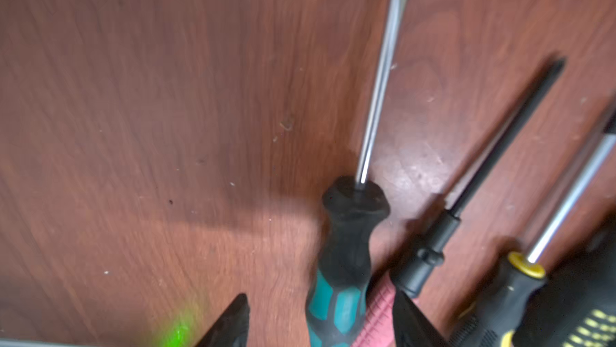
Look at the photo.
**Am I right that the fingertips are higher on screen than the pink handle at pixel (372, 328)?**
Yes.

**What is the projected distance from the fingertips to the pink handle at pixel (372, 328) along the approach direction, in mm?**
About 11 millimeters, forward only.

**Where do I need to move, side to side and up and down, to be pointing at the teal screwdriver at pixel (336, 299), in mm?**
6 millimeters right and 5 millimeters down should do it.

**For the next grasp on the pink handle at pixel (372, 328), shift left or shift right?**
Right, as far as I can tell.

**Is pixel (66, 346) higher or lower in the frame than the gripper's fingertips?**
In the frame, pixel (66, 346) appears lower than the gripper's fingertips.

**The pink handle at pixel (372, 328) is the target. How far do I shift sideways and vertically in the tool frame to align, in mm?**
To line the gripper up with the pink handle at pixel (372, 328) in its own frame, it should move 26 millimeters right and 40 millimeters down.

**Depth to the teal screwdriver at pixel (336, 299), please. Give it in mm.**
The camera is 100 millimeters from the teal screwdriver at pixel (336, 299).

